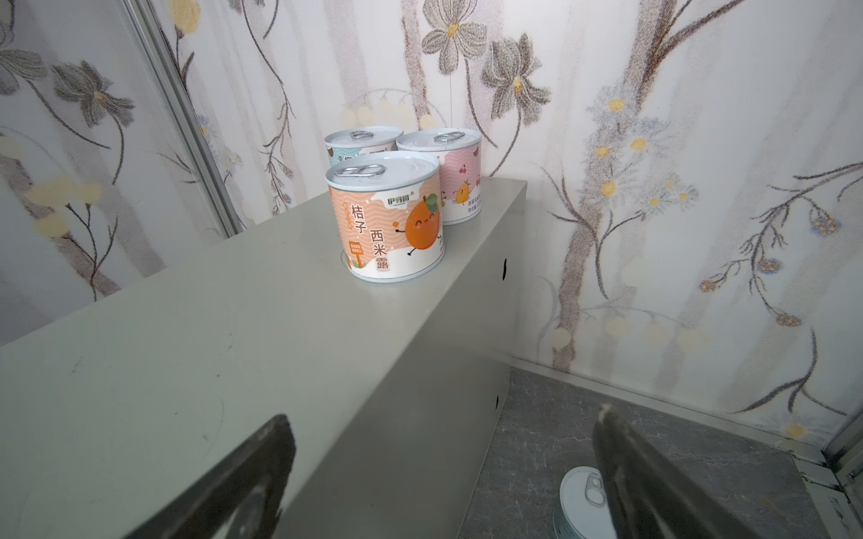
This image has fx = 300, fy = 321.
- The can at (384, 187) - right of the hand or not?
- No.
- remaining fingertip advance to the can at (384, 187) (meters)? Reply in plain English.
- Along the tool axis, the can at (384, 187) sits beyond the tool tip by 0.110 m.
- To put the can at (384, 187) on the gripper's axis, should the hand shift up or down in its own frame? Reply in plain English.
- To aim directly at the can at (384, 187), the end effector must shift, in its own frame, up.
